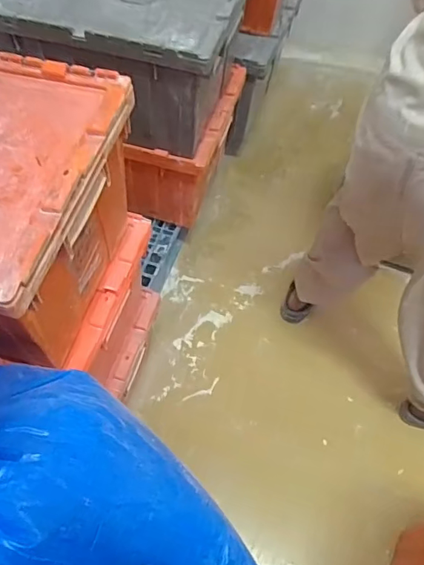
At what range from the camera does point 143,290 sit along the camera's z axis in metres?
1.29

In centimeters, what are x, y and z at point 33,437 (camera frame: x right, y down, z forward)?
(-18.4, 16.0, 46.6)

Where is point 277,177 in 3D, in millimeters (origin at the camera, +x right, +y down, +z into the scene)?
(245, -398, 1981)

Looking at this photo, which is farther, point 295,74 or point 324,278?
point 295,74

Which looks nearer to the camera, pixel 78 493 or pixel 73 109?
pixel 78 493

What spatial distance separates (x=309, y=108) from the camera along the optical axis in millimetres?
2205

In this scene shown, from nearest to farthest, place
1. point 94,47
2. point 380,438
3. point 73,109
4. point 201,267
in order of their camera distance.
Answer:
point 73,109
point 94,47
point 380,438
point 201,267

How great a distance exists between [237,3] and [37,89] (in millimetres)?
659

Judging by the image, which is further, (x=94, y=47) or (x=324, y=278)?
(x=324, y=278)

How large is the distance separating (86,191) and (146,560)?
0.48 m

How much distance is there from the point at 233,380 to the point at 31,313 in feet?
3.21

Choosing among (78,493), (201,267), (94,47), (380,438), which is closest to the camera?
(78,493)

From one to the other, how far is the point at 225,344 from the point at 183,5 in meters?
0.93

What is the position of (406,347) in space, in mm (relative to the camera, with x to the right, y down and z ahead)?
(474, 167, 1240)

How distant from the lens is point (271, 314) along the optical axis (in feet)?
5.50

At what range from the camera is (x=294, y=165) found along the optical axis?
6.592ft

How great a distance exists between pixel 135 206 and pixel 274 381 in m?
0.73

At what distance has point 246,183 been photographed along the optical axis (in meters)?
1.97

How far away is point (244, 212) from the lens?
6.227 feet

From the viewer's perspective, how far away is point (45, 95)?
2.475 feet

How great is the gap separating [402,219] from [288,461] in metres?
0.84

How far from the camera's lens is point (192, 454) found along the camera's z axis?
1.45m

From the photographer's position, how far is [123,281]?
966mm
